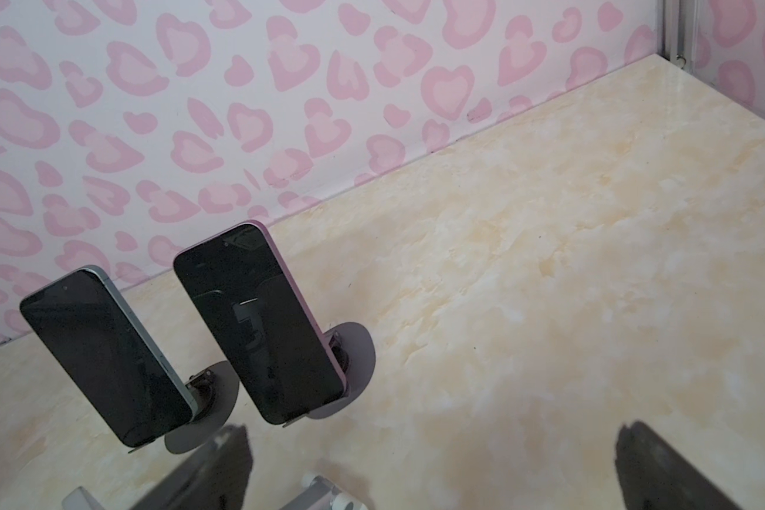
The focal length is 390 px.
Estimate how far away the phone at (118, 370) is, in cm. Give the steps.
Real span ~ 14.5 cm
Endpoints: (55, 281), (163, 434)
Apparent span = sqrt((163 - 55)**2 + (434 - 281)**2) = 187 px
Depth = focal length * real span / apparent span = 390 * 14.5 / 187 = 30.2 cm
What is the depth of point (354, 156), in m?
0.572
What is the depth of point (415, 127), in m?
0.559
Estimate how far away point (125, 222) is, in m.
0.583
